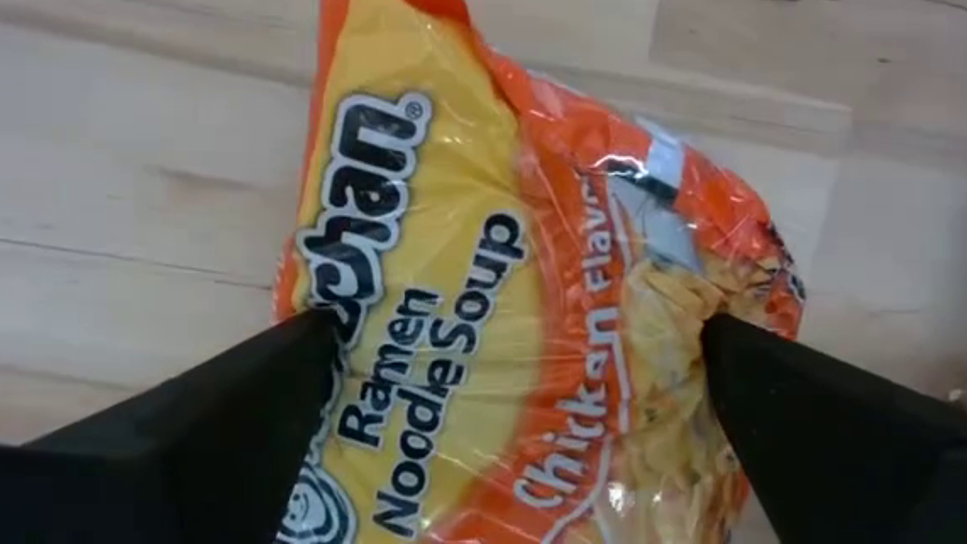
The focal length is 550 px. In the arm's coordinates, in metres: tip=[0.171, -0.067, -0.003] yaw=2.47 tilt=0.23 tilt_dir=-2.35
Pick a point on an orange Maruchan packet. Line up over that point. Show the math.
Orange Maruchan packet: pixel (527, 324)
Going straight down, the gripper lands at: (520, 338)
Gap right in the picture ~ -0.001 m
Gap up in the picture ~ 0.006 m
Picture right, in the arm's axes = (cos(yaw), sin(yaw)) = (cos(2.47), sin(2.47)) = (-0.783, 0.622)
Picture up, in the arm's axes = (-sin(yaw), cos(yaw)) = (-0.622, -0.783)
Move = gap right * picture right + gap up * picture up = -0.001 * (-0.783, 0.622) + 0.006 * (-0.622, -0.783) = (-0.003, -0.005) m
New position = tip + move = (0.171, -0.067) + (-0.003, -0.005) = (0.168, -0.072) m
Length of the move = sqrt((-0.003)**2 + (-0.005)**2) = 0.006 m
Lined up before moving (within 0.02 m)? 0.006 < 0.02, so yes
